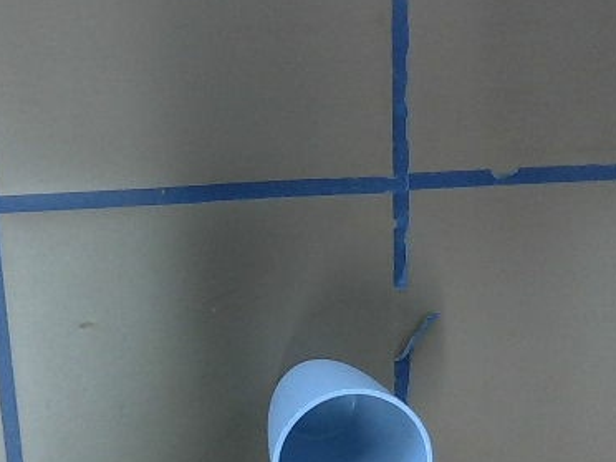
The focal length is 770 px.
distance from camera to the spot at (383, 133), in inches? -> ~19.7 inches
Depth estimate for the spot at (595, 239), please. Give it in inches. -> ~20.8 inches
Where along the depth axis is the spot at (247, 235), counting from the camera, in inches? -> ~19.2 inches
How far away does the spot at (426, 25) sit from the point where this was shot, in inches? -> ~19.7 inches
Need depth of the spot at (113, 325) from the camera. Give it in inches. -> ~18.8 inches
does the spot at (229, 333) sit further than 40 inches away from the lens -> no
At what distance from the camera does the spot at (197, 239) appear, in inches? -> ~19.0 inches
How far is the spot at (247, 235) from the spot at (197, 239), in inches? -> ~1.2 inches
